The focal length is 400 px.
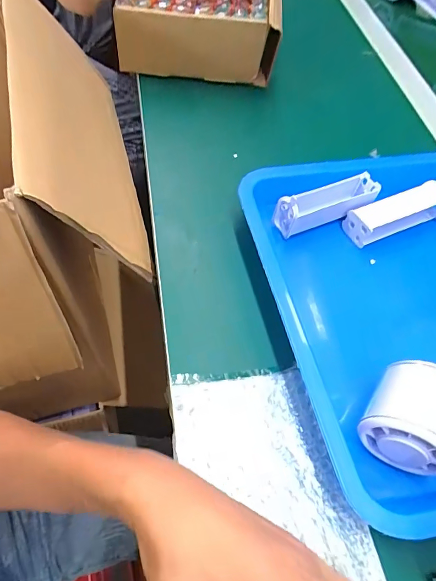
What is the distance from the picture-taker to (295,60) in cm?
57.9

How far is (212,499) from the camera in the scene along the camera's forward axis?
219 millimetres

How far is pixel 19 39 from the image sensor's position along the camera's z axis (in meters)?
0.56

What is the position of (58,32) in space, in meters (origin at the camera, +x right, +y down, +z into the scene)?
(-0.210, -0.331, 0.534)

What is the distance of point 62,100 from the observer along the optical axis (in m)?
0.68

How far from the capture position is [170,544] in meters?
0.19

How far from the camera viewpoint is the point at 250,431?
0.978 ft

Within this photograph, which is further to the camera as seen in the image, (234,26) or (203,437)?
(234,26)

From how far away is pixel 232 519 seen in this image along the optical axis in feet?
0.68

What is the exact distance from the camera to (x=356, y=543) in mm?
264

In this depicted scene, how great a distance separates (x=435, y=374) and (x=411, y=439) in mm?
54

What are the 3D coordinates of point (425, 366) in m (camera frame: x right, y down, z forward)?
(0.140, 0.054, 0.293)

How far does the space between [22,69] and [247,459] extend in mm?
656

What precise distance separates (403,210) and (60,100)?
0.56 meters

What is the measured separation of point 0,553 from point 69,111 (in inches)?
26.22

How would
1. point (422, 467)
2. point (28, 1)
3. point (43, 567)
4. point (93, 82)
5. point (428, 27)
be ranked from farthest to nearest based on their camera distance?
point (428, 27), point (93, 82), point (28, 1), point (43, 567), point (422, 467)

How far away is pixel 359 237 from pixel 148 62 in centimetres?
37.6

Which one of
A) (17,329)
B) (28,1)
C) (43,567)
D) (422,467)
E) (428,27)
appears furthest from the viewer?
(428,27)

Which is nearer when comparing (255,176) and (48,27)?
(255,176)

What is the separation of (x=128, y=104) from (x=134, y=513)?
36.81 inches

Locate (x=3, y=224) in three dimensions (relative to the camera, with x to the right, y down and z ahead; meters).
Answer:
(-0.147, -0.044, 0.264)

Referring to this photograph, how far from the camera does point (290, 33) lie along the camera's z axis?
1.886 feet
